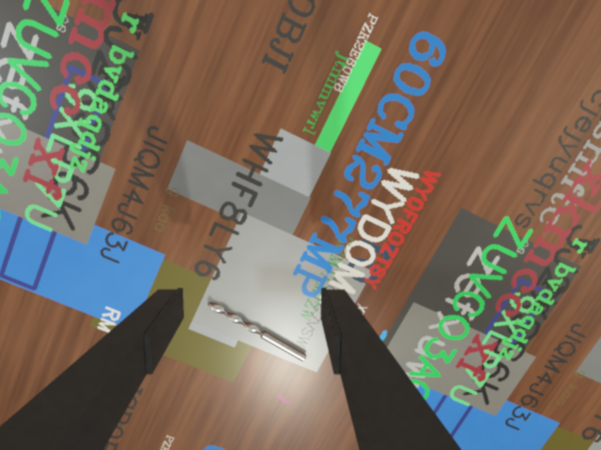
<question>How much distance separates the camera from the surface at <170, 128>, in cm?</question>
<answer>17 centimetres</answer>
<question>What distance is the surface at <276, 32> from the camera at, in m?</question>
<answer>0.16 metres</answer>
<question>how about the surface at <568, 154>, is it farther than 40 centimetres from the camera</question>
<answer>No</answer>
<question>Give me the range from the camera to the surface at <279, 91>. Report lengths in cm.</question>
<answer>17 centimetres</answer>
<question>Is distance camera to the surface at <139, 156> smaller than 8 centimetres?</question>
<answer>No</answer>
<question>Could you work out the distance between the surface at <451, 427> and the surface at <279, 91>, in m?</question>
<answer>0.18 metres</answer>
